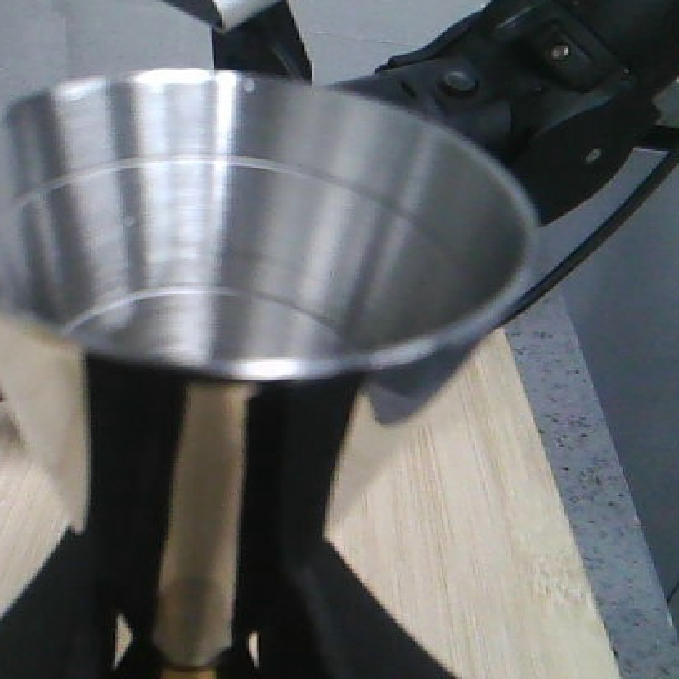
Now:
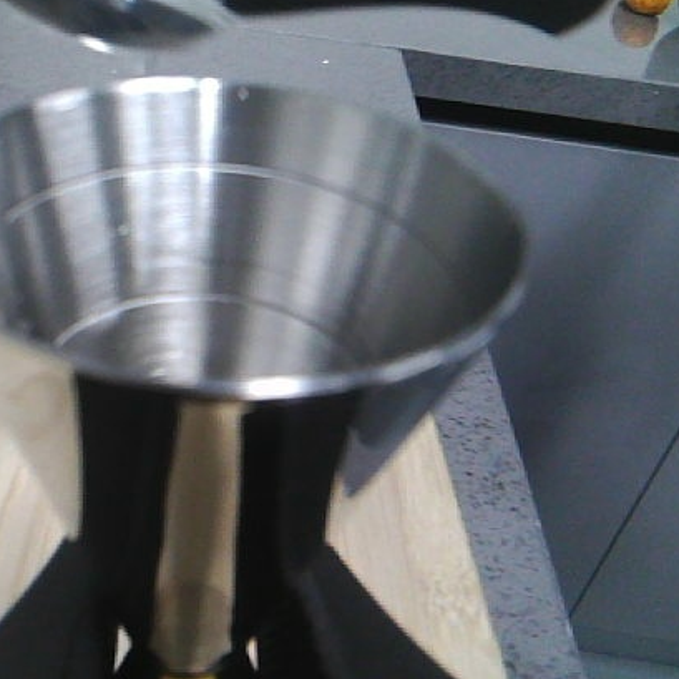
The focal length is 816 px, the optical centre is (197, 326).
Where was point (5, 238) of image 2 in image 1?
moved
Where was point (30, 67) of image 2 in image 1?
[119, 71]
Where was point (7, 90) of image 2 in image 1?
hidden
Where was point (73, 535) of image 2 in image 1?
on the gripper
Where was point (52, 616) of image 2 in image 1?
on the gripper
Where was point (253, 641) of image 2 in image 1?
on the gripper
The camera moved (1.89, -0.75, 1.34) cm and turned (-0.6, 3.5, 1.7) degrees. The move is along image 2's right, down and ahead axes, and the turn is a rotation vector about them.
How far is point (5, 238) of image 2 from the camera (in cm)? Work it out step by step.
Match in image 1: it moved, so can't triangulate
Depth ≈ 10.1 cm
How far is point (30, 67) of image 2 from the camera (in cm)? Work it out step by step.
Match in image 1: (119, 71)
Lens distortion: small
Without the rotation = (119, 71) rotated by (0.6, -3.5, -1.7) degrees = (60, 63)
Shift in x = 60 - 30 = 30 px
Pixels from centre = 60 - 197 = -137 px
Depth = (focal length · move right - pixels from centre · move ahead) / shift = (816 · 1.89 - (-137) · 1.34) / 30 = (1542.24 - (-183.58)) / 30 = 1725.82 / 30 = 57.5 cm
